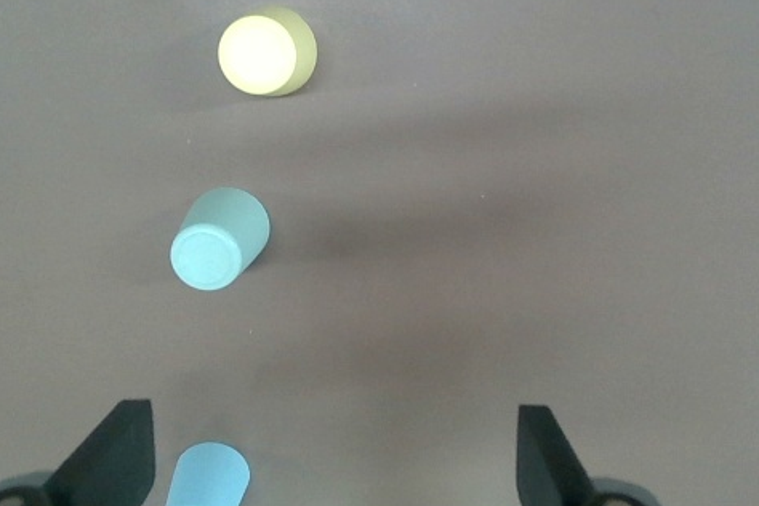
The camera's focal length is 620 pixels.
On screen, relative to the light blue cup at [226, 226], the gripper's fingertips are lower.
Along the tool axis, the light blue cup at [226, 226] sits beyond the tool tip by 12.8 in.
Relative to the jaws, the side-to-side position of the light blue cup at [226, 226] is 4.3 in to the left.
